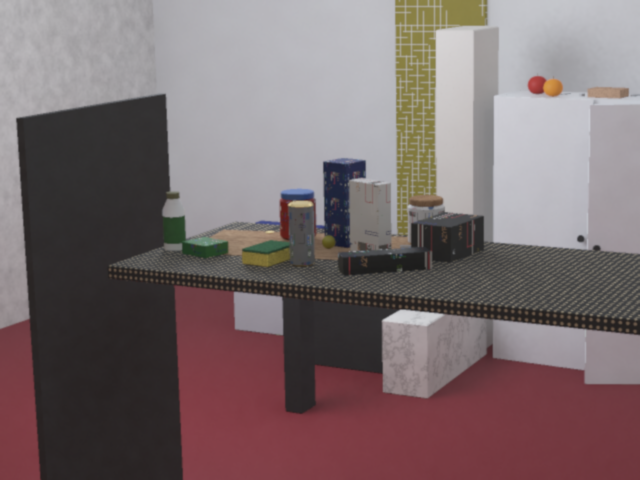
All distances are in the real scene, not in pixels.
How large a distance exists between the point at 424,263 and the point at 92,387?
920 millimetres

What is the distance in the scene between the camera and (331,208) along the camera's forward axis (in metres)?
3.03

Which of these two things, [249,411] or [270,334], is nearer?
[249,411]

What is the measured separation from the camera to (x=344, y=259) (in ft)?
9.04

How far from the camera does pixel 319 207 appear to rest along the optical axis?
6078 millimetres

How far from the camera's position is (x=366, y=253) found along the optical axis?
278.4 centimetres

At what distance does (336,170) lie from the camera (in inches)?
118.05

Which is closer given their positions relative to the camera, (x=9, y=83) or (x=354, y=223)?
(x=354, y=223)

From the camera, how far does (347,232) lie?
3.01 m

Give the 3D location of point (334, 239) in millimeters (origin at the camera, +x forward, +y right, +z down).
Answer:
(3008, 32, -1)

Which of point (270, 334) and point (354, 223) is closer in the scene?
point (354, 223)

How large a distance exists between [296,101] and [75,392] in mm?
3073

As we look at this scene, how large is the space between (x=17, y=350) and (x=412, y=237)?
280.5 centimetres

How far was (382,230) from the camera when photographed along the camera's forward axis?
2.89 meters

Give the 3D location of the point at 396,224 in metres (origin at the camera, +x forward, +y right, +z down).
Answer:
(5.896, 0.335, -0.068)

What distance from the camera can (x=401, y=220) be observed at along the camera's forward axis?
19.129 feet

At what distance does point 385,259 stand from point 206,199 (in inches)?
144.84
